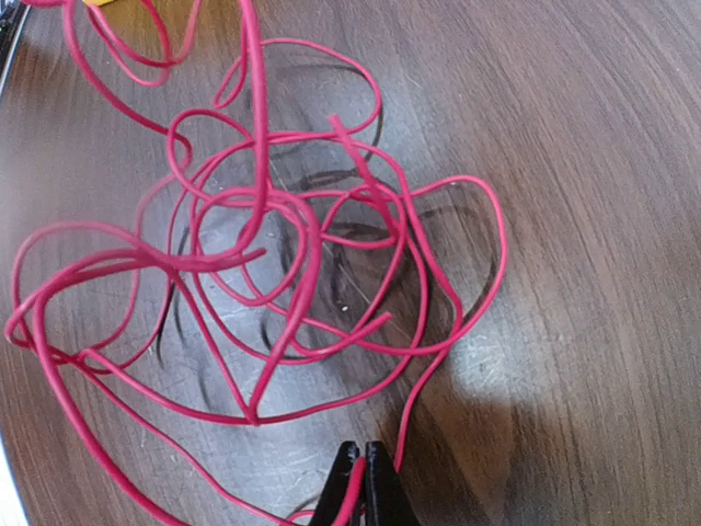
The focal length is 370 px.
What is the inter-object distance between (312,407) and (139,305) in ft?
0.263

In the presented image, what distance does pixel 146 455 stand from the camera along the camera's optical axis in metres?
0.119

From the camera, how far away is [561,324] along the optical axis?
3.99 inches

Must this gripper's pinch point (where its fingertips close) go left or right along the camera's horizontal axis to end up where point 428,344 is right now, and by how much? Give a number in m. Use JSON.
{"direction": "right", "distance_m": 0.020}

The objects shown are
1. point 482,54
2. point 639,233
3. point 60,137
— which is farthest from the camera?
point 60,137

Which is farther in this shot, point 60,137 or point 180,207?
point 60,137

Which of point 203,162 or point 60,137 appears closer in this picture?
point 203,162

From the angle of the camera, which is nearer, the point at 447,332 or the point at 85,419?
the point at 447,332

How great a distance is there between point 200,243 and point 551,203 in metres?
0.122

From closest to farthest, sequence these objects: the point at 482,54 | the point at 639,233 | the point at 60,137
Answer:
1. the point at 639,233
2. the point at 482,54
3. the point at 60,137

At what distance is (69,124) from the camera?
6.38 inches

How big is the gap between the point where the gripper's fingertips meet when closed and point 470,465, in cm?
3.5

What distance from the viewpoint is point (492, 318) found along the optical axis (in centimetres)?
10.6

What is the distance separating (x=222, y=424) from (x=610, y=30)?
0.221 meters

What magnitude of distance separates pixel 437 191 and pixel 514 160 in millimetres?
29

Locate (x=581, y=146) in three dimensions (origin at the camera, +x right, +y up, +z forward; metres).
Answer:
(0.078, 0.040, 0.108)

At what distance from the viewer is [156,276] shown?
0.427 feet

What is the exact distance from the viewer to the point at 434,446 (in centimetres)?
10.2

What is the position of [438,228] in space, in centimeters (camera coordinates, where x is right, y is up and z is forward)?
(2.6, 1.0, 11.3)

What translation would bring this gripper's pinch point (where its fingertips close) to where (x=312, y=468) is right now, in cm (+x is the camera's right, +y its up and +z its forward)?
(-1.6, -1.3, 1.6)

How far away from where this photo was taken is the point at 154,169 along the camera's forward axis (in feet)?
0.459

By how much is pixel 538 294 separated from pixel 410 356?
0.044 meters

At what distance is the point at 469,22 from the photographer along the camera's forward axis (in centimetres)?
12.4

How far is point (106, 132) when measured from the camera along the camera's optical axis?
15.2cm

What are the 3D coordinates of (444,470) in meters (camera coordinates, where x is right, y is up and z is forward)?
(0.027, -0.065, 0.100)

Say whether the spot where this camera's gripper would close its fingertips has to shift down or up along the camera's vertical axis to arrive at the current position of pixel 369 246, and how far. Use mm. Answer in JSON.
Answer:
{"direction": "up", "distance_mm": 59}

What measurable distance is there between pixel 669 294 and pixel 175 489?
19.5cm
